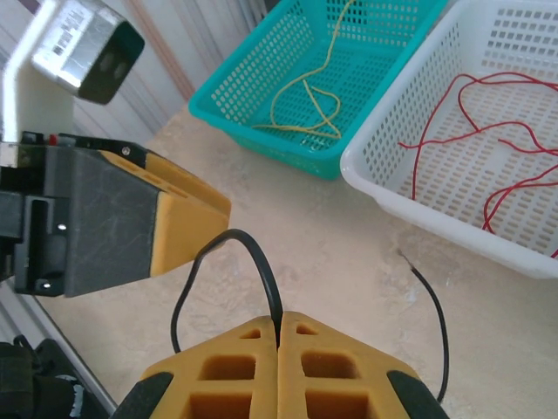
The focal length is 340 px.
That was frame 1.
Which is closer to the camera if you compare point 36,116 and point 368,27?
Point 36,116, I think.
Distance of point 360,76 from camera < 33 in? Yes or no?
yes
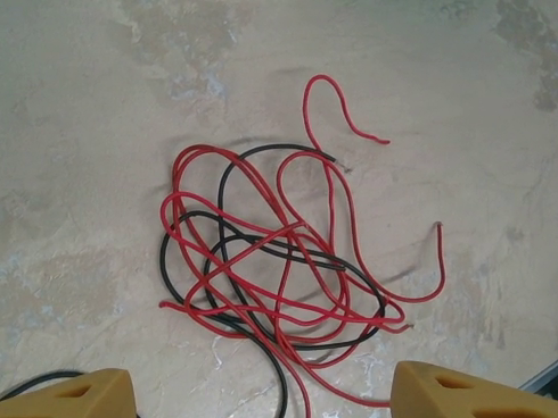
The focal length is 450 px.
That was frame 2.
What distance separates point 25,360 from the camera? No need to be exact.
Close to 9 in.
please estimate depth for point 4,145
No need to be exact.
I'd estimate 10 in.
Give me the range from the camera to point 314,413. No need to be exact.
I'd estimate 12 in.
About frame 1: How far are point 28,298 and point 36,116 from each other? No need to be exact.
Roughly 20 in in a straight line.
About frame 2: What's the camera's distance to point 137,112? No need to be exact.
It's about 11 in away.
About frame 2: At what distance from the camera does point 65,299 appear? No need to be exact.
Depth: 9 in.
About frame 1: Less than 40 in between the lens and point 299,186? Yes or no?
yes
